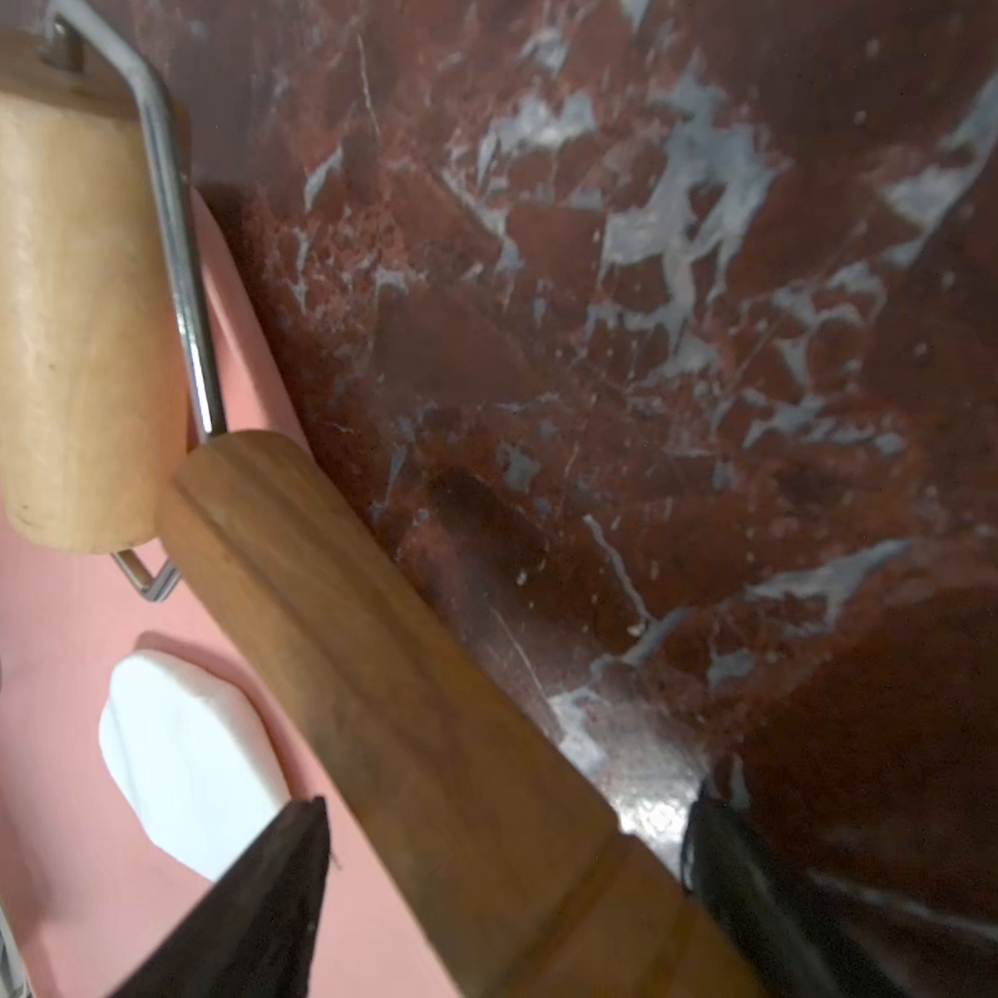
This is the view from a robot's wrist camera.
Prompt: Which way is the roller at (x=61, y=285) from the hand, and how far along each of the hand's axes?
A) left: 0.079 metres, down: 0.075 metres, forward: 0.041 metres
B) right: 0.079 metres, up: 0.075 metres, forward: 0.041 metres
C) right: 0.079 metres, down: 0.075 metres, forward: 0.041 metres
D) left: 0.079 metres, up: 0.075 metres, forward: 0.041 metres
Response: D)

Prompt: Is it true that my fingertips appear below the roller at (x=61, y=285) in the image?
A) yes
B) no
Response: A)

